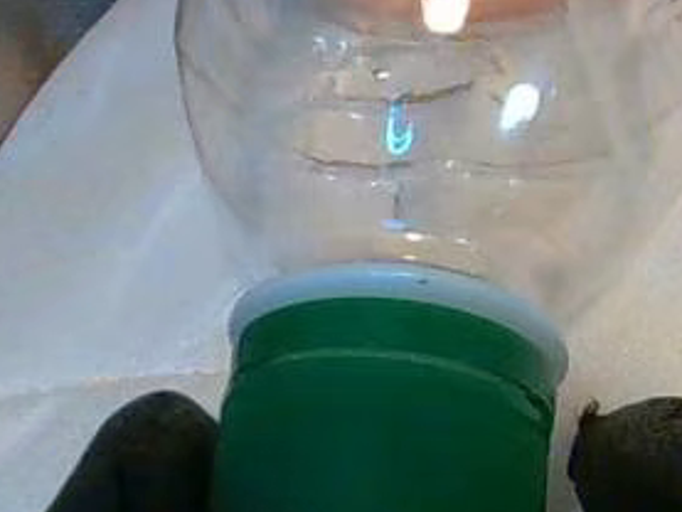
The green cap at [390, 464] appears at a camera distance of 78 mm.
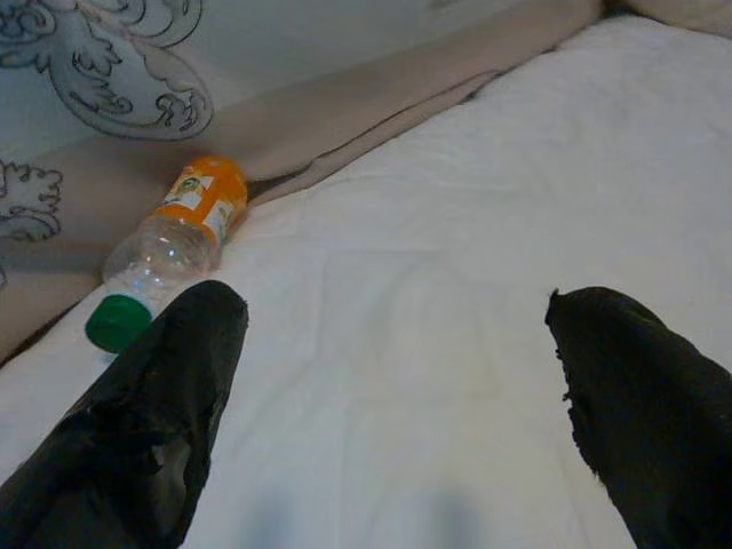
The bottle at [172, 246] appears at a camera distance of 282 mm.
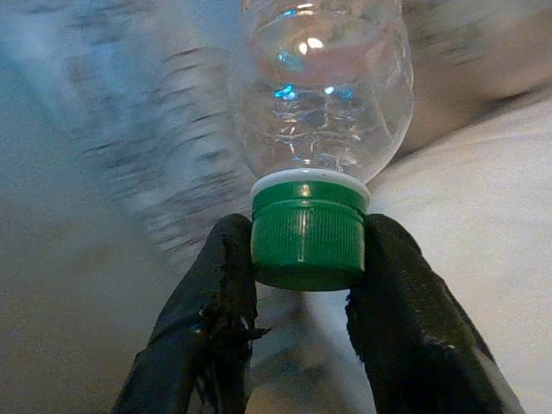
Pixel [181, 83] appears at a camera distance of 238 mm.
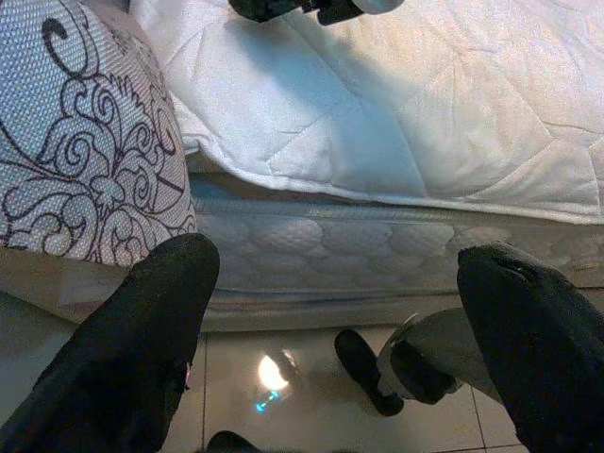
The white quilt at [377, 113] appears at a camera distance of 290 mm.
